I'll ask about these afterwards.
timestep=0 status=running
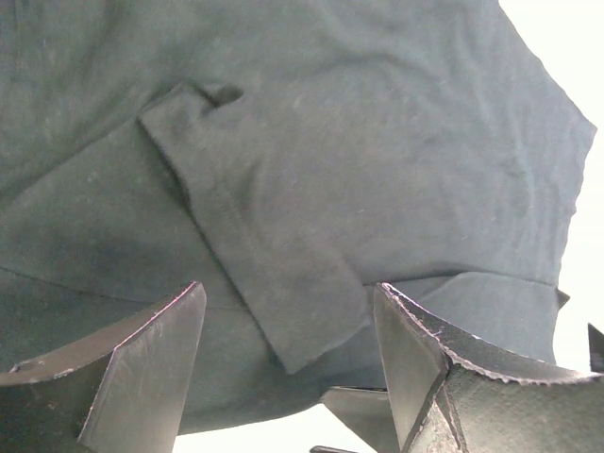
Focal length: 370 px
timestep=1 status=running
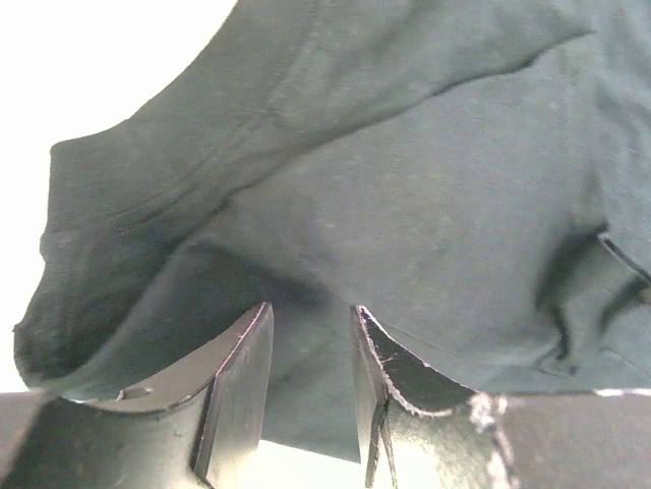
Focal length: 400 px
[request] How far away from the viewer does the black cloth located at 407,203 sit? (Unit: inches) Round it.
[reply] approximately 7 inches
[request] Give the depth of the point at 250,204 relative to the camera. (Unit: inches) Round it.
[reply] approximately 6 inches
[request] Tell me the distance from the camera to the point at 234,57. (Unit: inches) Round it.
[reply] approximately 5 inches
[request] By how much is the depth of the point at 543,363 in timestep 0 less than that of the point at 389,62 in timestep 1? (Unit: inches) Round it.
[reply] 3 inches
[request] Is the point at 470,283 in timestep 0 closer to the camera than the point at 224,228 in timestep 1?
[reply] no
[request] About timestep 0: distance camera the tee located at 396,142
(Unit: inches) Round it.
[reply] approximately 11 inches
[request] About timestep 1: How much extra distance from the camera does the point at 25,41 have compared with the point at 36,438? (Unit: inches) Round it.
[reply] approximately 3 inches
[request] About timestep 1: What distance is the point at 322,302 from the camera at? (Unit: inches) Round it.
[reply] approximately 7 inches
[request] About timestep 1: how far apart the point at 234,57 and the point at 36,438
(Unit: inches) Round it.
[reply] approximately 5 inches
